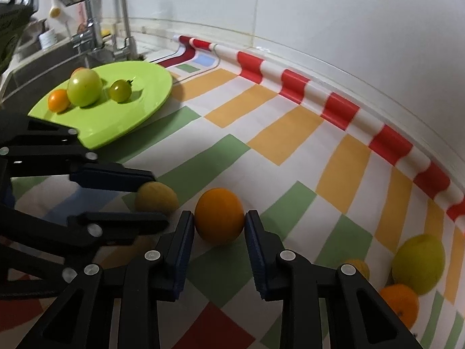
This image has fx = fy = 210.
Q: Which way across the photo must the orange at (x=219, y=213) be dragged so that it reaches the large green apple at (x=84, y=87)? Answer right or left.
A: left
Q: to bring the yellow-green fruit at (x=153, y=197) to the large green apple, closer to camera or farther from camera?
A: farther
Q: For the large green apple to reach the orange at (x=219, y=213), which depth direction relative to the camera is needed: farther or closer?
A: closer
Q: If the fingers spread to 2 in, is the orange at (x=219, y=213) too wide for them? Yes or no?
A: no
